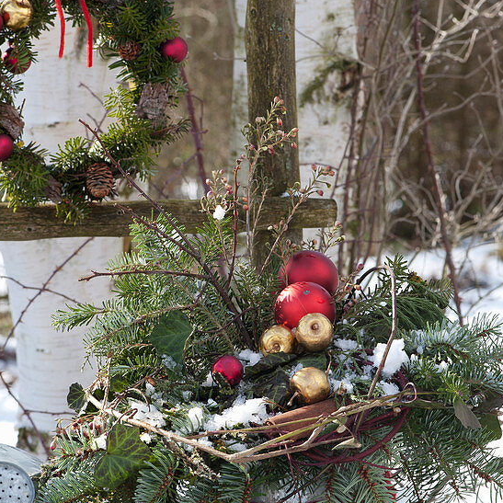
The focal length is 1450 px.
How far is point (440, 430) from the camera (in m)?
1.46
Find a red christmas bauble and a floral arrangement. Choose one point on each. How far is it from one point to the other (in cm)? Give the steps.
Red christmas bauble: pixel (302, 302), depth ≈ 146.0 cm
Floral arrangement: pixel (268, 387), depth ≈ 144.4 cm
Offset in the image plane ≈ 9.0 cm
Depth offset = 146.0 - 144.4 = 1.6 cm
Straight-line distance = √(offset in the image plane² + depth offset²) = √(9.0² + 1.6²) = 9.1 cm
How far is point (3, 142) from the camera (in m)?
1.76
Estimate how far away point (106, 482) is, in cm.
143.0
